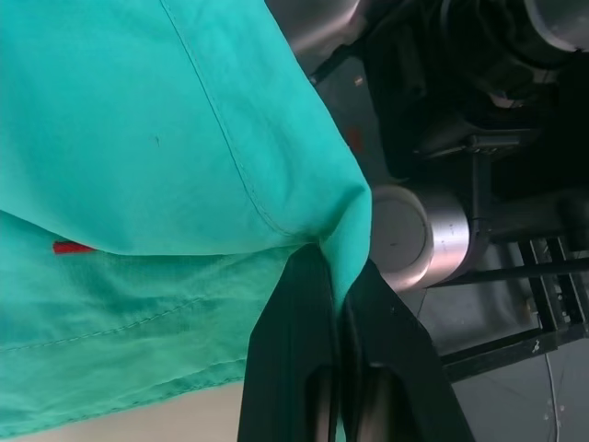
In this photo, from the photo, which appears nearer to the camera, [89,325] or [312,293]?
[312,293]

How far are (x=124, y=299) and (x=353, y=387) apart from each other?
0.251 feet

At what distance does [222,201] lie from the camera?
93 millimetres

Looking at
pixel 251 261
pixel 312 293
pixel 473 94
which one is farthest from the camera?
pixel 473 94

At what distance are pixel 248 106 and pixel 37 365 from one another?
10.9cm

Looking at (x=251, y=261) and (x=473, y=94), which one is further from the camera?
(x=473, y=94)

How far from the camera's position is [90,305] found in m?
0.110

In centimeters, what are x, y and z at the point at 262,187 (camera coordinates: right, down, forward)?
(-0.7, -0.9, 8.8)

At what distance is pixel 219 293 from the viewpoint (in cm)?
10.7

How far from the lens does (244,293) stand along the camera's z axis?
10.5 centimetres

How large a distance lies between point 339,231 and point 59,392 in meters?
0.117

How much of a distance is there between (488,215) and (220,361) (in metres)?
0.274

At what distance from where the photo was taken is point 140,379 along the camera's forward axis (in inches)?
4.77

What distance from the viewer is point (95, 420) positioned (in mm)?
131

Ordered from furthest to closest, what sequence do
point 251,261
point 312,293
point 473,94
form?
point 473,94
point 251,261
point 312,293

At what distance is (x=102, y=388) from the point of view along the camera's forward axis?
12.4cm

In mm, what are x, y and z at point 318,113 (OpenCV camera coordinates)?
(6, -24, 81)

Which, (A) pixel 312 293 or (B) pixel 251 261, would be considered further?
(B) pixel 251 261

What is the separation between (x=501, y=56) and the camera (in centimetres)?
24.2

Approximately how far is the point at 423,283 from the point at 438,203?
0.069 metres

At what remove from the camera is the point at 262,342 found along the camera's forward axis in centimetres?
6.3

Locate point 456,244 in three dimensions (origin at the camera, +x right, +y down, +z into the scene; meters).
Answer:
(0.134, 0.018, 0.300)
